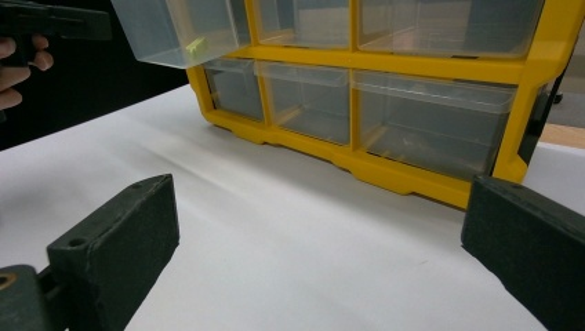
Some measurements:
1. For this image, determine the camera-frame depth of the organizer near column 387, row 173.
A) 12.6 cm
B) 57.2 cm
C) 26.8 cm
C
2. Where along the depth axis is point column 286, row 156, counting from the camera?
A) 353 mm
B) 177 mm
A
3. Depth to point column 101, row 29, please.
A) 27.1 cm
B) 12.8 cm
A
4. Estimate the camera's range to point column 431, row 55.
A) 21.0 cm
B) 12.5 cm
A
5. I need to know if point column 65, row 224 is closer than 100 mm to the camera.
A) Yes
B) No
B
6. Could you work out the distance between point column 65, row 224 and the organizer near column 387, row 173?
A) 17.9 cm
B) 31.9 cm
B
